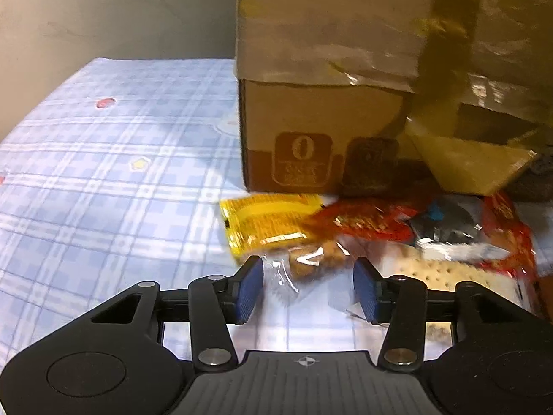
Question: If the taped cardboard box seen at (458,39) were pushed to the right in the image, would it end up nearer the photo's centre?
1. no 2. yes
Answer: 1

Question: If you stood in front of the camera facing into its lens, which hand would be on the side of the taped cardboard box seen at (458,39): left or right?
1. left 2. right
Answer: 1

